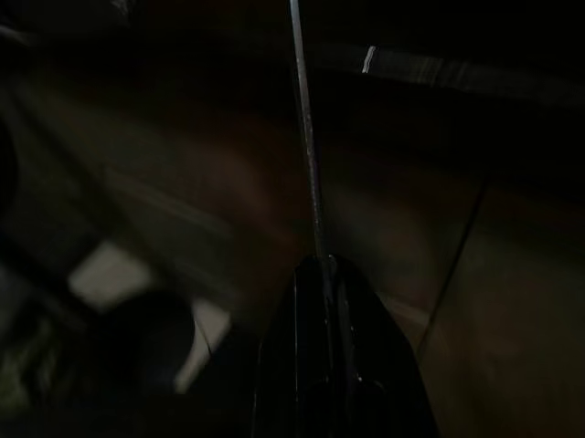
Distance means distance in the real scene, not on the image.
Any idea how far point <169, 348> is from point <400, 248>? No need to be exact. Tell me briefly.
Roughly 72 cm in a straight line.
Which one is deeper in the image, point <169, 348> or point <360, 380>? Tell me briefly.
I think point <169, 348>.
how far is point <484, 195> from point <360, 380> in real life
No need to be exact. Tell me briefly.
Estimated: 16 cm.
